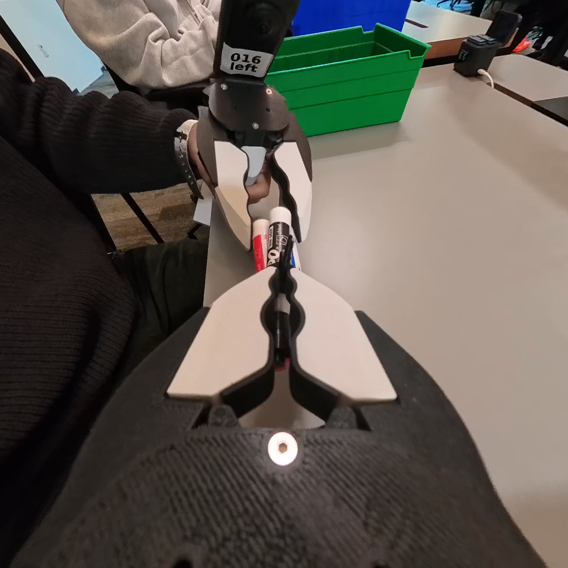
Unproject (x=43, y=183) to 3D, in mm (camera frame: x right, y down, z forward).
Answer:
(-253, -106, 251)

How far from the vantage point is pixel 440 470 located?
0.05 meters

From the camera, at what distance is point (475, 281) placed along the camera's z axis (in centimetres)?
23.9

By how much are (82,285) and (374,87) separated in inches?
19.80

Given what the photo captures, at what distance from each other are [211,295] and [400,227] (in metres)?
0.24

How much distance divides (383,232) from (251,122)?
7.34 inches

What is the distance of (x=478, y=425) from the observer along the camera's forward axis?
171mm

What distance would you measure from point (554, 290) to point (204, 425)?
323 mm

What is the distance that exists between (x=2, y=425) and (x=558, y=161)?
0.68 meters

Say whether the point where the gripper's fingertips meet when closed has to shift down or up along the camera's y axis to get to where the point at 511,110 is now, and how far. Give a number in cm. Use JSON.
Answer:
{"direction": "up", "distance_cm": 31.2}

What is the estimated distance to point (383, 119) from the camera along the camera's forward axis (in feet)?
1.44

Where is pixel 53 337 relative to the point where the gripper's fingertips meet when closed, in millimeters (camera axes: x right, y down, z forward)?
(-206, 55, 68)

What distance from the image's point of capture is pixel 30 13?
2634 millimetres

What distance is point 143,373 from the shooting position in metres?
0.07

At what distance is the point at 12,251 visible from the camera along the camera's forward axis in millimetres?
220

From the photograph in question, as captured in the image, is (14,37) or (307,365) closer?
(307,365)

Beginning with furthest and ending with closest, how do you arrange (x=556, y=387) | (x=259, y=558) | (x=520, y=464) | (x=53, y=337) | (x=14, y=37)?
(x=14, y=37) > (x=53, y=337) > (x=556, y=387) > (x=520, y=464) > (x=259, y=558)

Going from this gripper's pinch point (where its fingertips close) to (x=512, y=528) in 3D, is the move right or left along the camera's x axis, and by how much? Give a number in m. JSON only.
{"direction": "right", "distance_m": 0.042}

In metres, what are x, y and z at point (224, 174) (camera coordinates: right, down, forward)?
(-0.049, -0.089, 0.193)

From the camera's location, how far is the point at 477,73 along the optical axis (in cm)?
54.8

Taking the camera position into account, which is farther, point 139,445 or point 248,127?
point 248,127

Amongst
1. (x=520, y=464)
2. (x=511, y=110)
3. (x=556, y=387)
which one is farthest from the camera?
(x=511, y=110)

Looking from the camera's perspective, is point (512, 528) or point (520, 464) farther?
point (520, 464)

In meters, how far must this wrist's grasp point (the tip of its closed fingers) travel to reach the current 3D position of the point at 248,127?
0.14

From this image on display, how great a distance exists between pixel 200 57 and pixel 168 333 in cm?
81.0

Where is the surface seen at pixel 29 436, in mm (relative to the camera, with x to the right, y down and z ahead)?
(-209, 125, 196)

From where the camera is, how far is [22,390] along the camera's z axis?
192 millimetres
